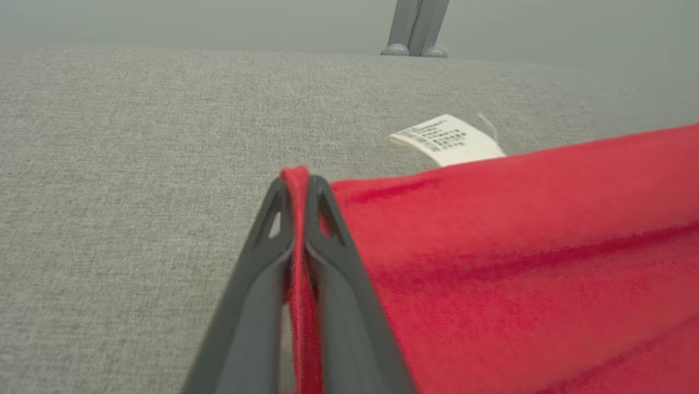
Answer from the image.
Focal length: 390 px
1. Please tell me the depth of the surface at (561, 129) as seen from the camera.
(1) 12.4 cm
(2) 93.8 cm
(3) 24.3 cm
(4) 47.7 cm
(3)
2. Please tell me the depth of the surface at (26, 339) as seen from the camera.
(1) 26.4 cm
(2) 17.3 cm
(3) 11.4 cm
(3)
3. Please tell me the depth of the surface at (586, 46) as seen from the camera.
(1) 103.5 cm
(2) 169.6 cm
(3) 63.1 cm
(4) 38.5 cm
(3)
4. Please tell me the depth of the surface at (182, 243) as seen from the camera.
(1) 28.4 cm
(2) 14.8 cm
(2)
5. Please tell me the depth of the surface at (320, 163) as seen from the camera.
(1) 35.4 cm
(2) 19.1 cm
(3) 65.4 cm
(2)
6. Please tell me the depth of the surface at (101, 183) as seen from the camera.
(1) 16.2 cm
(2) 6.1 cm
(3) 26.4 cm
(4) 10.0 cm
(1)
